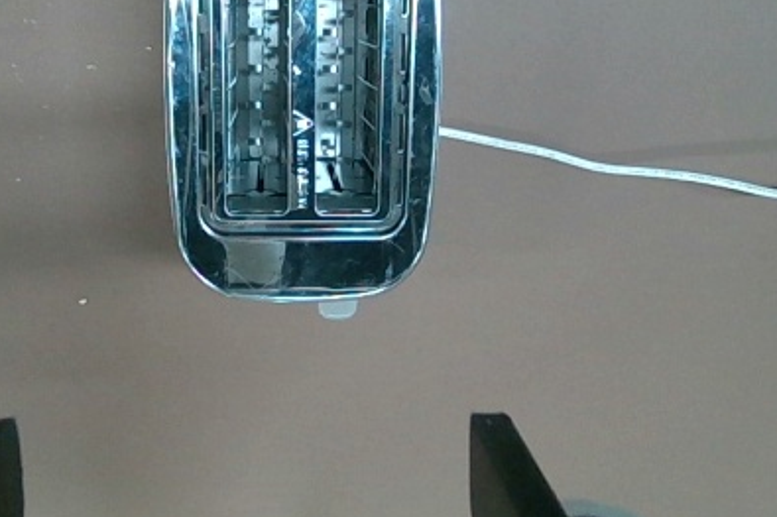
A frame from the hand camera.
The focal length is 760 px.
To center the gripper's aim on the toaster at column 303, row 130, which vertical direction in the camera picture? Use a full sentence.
To be aimed dead at the toaster at column 303, row 130, I should move in my camera view up.
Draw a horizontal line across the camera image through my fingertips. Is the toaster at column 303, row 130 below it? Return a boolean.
False.
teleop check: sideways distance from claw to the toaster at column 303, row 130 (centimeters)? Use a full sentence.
For the fingers to line up with the toaster at column 303, row 130, the hand should shift 1.8 centimeters right.
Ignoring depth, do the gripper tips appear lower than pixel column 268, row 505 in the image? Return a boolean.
False.
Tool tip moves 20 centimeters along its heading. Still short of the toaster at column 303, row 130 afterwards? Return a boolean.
True
